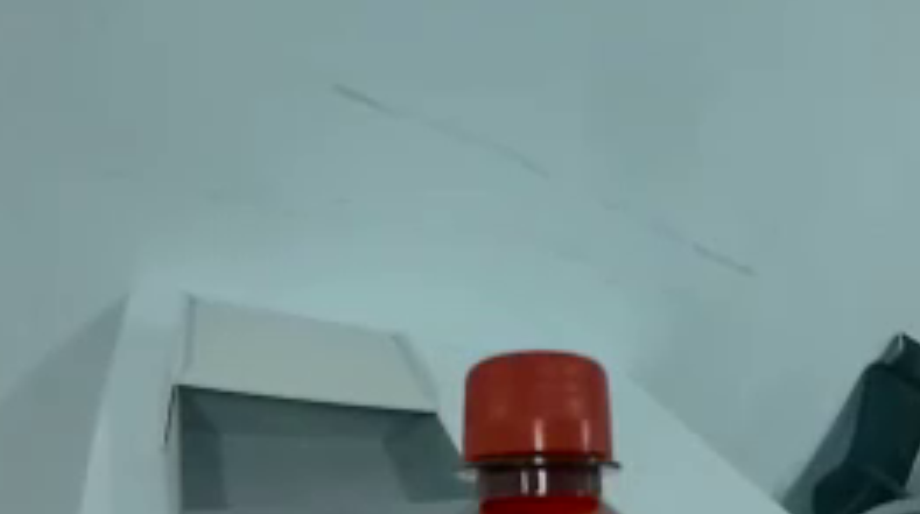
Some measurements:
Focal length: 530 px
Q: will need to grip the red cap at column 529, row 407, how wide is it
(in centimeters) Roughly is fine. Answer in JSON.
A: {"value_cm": 2}
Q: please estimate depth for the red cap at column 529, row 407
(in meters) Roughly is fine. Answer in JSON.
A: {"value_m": 0.11}
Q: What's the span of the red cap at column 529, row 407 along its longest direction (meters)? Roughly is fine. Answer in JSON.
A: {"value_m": 0.03}
